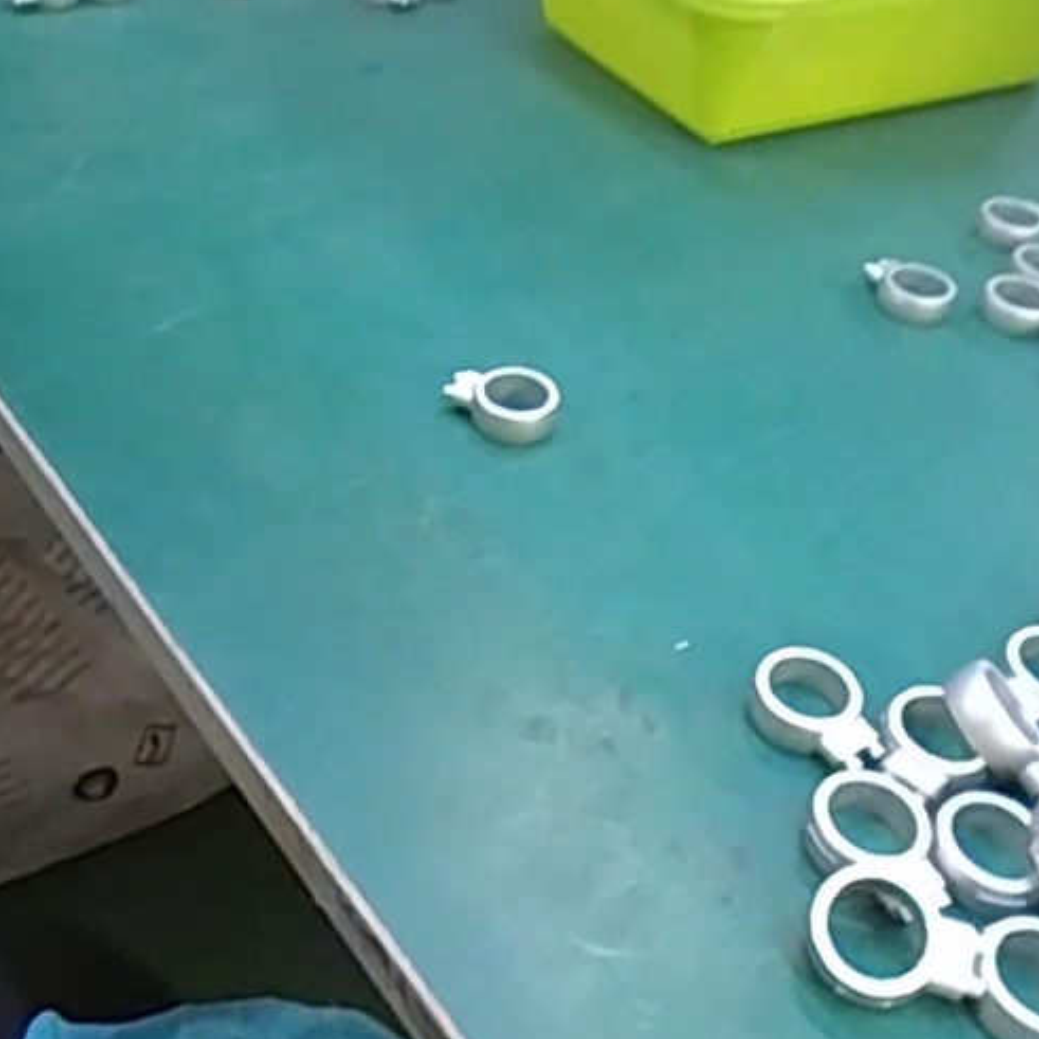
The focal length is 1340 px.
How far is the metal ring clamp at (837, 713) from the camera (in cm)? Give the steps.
Edges: (747, 706), (865, 706)
True span ≈ 2.8 cm
Apparent span = 865 - 747 = 118 px
Distance from the camera = focal length × true span / apparent span = 1340 × 2.8 / 118 = 31.8 cm
